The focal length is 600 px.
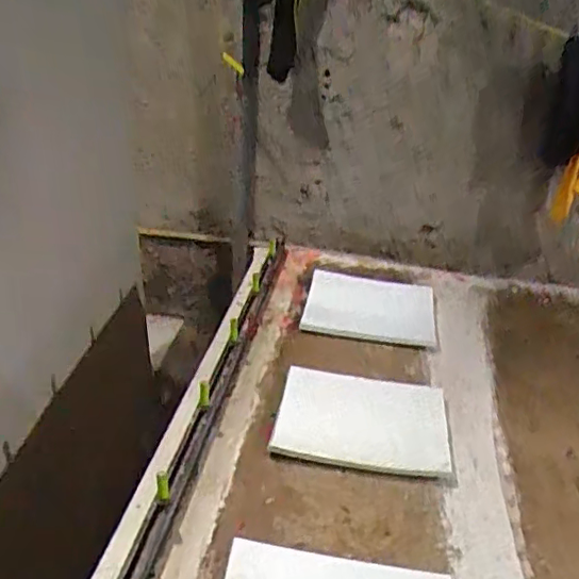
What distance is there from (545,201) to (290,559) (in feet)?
4.899

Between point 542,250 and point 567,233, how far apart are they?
123mm

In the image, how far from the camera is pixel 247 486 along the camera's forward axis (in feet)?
2.738

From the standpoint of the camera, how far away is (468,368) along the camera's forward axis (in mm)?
1090

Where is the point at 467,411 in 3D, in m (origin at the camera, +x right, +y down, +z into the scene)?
(0.301, 0.206, 1.016)

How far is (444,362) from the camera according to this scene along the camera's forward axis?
110.3 centimetres

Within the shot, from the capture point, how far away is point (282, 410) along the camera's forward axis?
955 millimetres

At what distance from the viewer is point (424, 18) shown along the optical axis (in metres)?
1.630

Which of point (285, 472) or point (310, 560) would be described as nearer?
point (310, 560)

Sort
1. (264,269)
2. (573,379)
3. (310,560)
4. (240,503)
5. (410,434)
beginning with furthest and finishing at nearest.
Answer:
(264,269)
(573,379)
(410,434)
(240,503)
(310,560)

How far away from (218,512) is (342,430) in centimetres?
23.2

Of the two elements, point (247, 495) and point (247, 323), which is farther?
point (247, 323)

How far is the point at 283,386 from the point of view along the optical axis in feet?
3.313

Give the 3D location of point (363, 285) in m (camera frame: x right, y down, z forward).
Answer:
(0.157, -0.008, 1.276)

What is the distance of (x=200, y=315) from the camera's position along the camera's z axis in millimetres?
2276

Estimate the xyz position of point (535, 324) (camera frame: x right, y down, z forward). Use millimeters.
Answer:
(512, 72, 1247)

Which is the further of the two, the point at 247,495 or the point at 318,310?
the point at 318,310

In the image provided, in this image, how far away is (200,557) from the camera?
73.3cm

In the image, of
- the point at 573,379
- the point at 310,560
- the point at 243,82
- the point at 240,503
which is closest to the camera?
the point at 310,560

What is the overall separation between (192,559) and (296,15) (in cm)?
138.9

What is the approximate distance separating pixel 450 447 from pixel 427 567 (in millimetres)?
213

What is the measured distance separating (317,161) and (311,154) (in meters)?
0.029

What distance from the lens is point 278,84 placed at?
1772 mm
